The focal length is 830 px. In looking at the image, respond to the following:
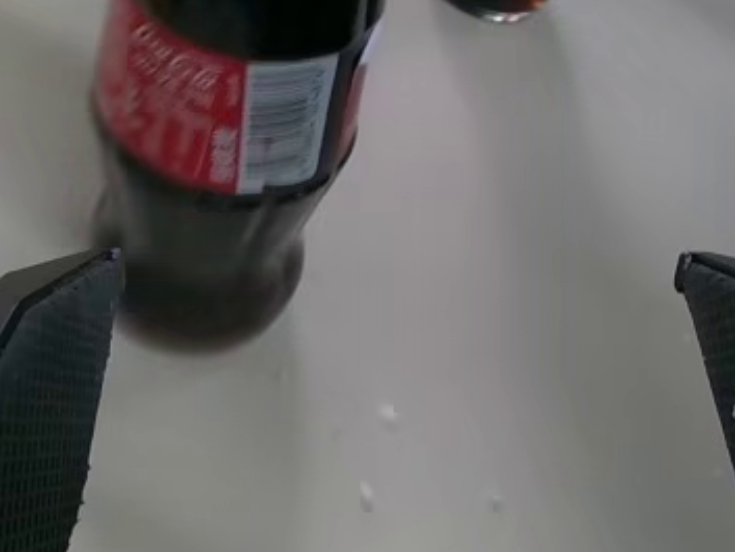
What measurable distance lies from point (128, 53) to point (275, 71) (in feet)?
0.10

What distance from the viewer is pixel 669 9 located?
1.196 ft

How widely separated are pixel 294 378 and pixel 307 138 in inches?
3.31

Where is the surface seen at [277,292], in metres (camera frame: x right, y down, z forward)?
(-0.025, 0.004, 0.228)

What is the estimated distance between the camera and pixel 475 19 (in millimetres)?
323

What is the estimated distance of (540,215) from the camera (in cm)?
27.9

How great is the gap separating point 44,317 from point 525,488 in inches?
6.89

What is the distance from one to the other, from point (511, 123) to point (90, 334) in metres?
0.23

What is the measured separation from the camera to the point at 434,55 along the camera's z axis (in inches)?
12.01

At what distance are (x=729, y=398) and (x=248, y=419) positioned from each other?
5.51 inches

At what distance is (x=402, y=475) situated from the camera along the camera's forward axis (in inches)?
8.63

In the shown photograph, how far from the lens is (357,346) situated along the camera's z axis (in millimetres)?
234

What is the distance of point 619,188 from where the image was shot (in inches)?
11.69

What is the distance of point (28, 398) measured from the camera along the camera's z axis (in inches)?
2.88

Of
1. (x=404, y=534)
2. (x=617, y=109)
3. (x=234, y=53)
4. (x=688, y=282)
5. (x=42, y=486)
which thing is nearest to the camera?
(x=42, y=486)

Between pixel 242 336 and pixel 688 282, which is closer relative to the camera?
pixel 688 282

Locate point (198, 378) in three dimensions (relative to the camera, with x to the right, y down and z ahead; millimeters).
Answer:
(-44, 26, 215)

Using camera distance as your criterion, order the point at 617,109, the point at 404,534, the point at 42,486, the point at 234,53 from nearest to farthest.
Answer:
the point at 42,486 < the point at 234,53 < the point at 404,534 < the point at 617,109

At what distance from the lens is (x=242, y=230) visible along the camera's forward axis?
179mm

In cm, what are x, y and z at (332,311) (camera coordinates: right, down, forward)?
(-1.0, 1.0, 23.6)

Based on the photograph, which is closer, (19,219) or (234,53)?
(234,53)

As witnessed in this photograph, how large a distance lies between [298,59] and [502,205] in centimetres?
14.6

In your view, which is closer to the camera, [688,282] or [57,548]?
[57,548]
